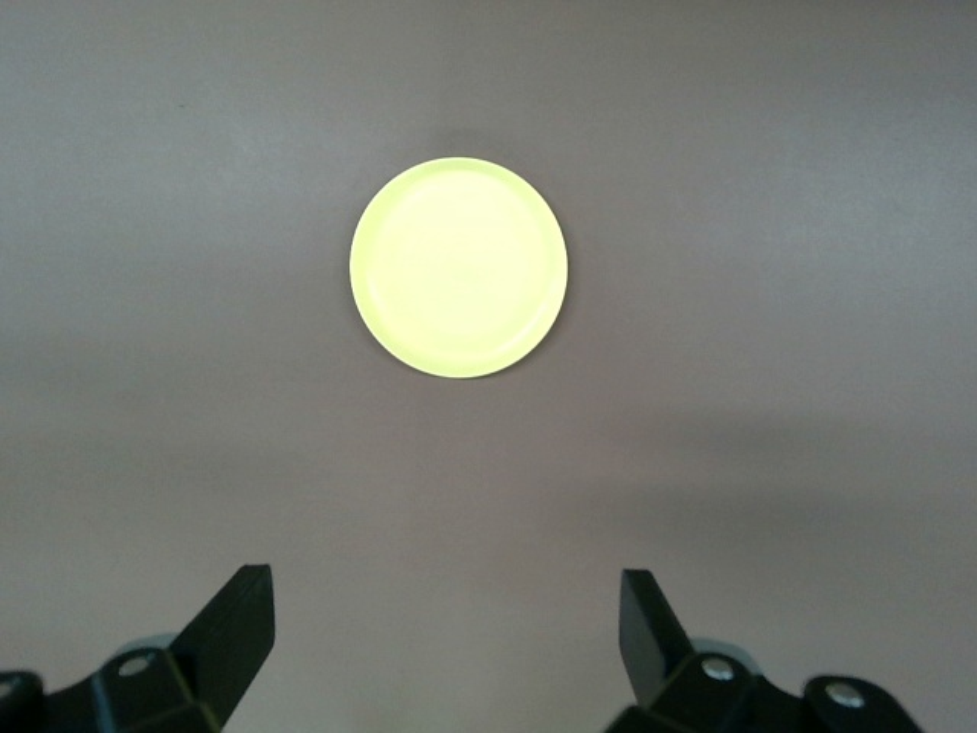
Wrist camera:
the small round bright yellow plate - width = 18.6 centimeters.
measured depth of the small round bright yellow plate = 51.2 centimeters.
